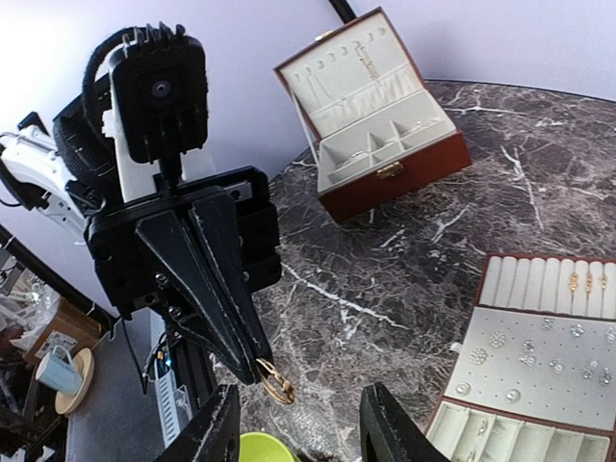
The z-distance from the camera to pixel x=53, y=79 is 533 millimeters.
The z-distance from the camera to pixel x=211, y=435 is 64 millimeters.
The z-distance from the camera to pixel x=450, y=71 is 614 millimeters.
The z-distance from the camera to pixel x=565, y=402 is 167 millimeters.
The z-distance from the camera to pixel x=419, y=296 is 344 millimeters.
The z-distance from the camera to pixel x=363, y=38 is 511 millimeters.
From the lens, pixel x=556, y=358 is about 193 millimeters away.
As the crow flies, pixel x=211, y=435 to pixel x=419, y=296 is 320 millimeters.
